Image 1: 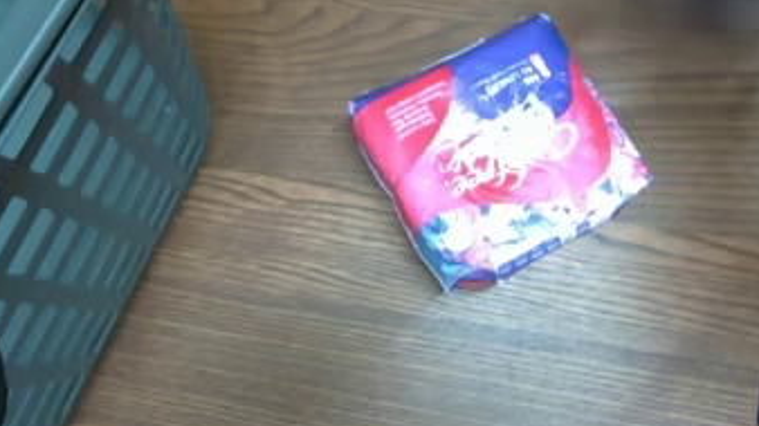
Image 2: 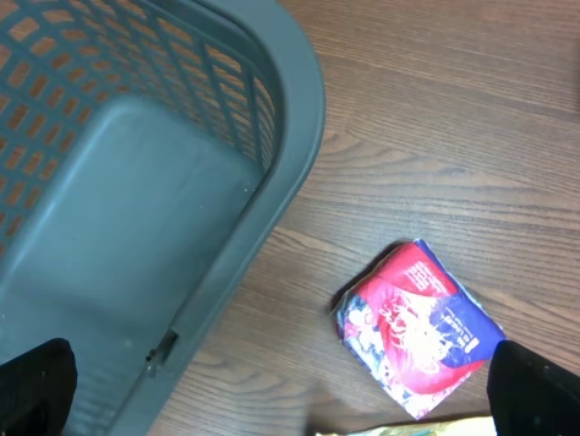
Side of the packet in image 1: right.
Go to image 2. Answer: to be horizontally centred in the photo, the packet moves left.
